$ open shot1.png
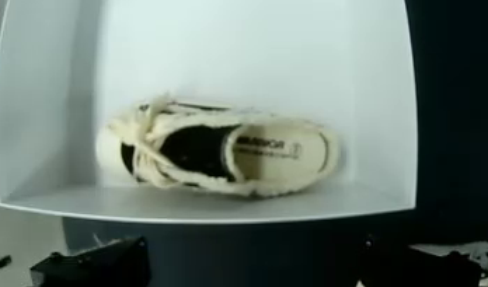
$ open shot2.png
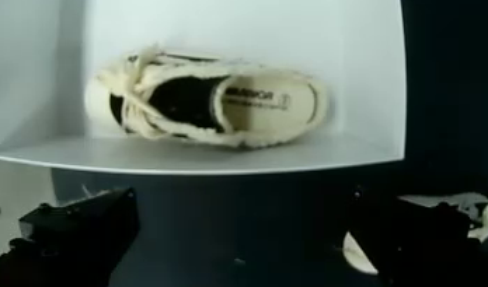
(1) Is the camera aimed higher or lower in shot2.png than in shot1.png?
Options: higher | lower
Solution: lower
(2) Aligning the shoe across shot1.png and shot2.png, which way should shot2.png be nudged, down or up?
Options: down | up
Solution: down
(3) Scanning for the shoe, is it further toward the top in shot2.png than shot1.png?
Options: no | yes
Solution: yes
